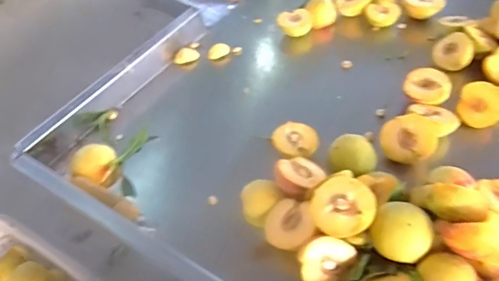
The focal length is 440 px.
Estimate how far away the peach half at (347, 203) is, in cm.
48.5
